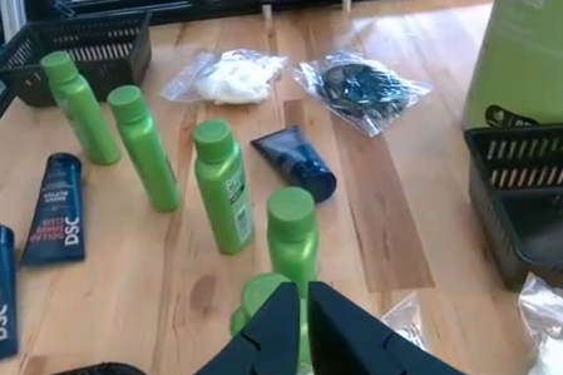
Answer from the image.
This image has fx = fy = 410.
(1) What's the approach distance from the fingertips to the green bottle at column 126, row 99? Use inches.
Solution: approx. 7.1 inches
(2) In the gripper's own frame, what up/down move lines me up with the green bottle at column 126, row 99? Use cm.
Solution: up 4.0 centimetres
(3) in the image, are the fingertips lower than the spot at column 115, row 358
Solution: no
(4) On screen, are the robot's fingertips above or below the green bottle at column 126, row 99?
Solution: below
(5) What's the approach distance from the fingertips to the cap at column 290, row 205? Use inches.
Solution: approx. 3.3 inches
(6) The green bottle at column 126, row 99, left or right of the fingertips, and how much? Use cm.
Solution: left 10.4 centimetres
